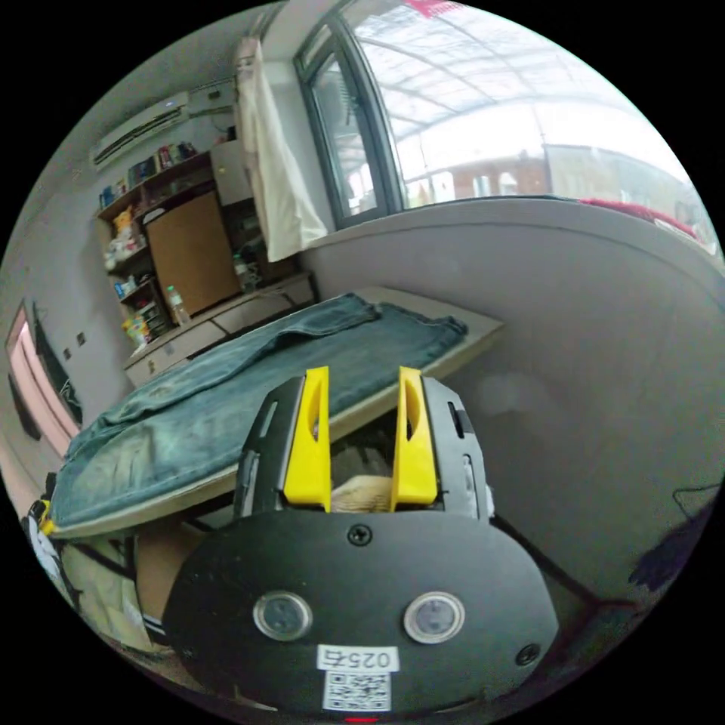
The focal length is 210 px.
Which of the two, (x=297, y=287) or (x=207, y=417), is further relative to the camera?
(x=297, y=287)

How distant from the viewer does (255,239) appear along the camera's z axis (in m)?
1.109

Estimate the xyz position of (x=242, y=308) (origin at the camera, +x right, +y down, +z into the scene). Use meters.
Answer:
(-0.696, -0.348, 1.066)

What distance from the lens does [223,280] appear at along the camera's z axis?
3.555ft

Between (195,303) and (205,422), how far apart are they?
1255 mm

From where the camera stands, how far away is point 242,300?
3.438 ft

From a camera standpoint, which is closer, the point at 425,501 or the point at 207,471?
the point at 425,501

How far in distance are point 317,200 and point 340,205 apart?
173 mm

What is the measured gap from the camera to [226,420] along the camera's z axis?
0.770ft

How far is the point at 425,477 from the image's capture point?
6.2 cm

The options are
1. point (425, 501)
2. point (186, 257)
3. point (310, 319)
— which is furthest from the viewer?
point (186, 257)

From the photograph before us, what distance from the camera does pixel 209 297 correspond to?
1075 millimetres

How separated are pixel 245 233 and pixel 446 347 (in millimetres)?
1615

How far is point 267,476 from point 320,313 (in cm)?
40.7

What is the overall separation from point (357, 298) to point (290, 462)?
0.485m

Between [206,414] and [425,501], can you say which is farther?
[206,414]

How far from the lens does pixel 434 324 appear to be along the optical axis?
0.327 meters

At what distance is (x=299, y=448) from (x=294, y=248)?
1.134 meters

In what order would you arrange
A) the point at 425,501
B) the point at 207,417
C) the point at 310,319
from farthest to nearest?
the point at 310,319 > the point at 207,417 > the point at 425,501

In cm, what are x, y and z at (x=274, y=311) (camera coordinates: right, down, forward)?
(-53.6, -34.6, 117.5)

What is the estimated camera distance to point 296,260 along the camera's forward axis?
4.200 ft

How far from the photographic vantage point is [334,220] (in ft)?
4.107

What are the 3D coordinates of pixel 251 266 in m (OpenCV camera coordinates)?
(-0.725, -0.656, 1.156)
